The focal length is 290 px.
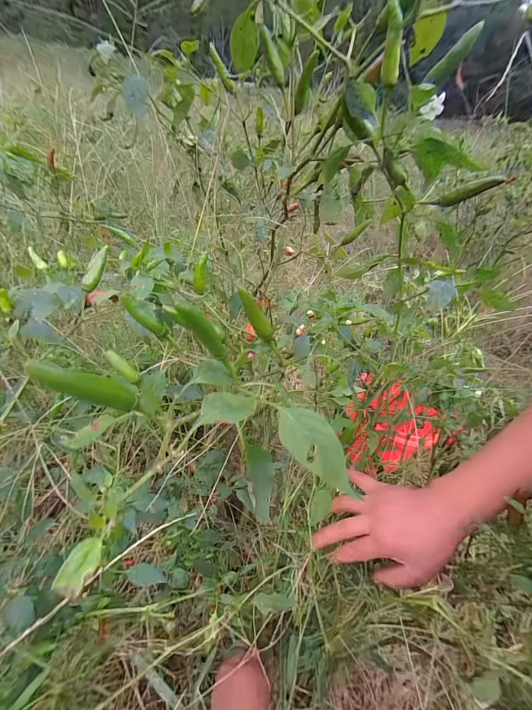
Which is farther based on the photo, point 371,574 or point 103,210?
point 103,210

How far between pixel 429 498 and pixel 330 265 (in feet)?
1.057

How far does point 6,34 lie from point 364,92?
2.513ft

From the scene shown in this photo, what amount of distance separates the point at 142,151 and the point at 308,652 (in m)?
0.750

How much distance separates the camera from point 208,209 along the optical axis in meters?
0.545

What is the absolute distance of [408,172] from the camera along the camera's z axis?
0.742 feet

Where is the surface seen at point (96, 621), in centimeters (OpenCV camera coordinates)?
(-19.2, 29.8, 33.2)

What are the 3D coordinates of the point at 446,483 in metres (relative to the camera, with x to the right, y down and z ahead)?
(0.198, 0.139, 0.315)

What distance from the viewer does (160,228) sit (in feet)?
1.956

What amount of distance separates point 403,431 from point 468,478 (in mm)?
98

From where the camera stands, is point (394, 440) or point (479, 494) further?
point (394, 440)

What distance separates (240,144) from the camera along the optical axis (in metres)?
0.386

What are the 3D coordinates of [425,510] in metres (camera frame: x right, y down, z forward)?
(0.168, 0.163, 0.305)

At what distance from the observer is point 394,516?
0.314m

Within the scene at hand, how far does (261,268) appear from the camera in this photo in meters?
0.620

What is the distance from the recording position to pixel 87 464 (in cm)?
42.5

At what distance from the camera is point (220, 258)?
648 millimetres

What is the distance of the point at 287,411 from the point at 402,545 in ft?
0.912

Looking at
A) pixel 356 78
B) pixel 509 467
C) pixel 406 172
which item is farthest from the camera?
pixel 509 467

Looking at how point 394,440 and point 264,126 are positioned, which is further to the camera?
point 394,440

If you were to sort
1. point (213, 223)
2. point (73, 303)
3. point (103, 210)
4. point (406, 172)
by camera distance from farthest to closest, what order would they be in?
point (213, 223) → point (103, 210) → point (73, 303) → point (406, 172)

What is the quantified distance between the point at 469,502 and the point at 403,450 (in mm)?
103

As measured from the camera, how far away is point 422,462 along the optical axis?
0.381 metres
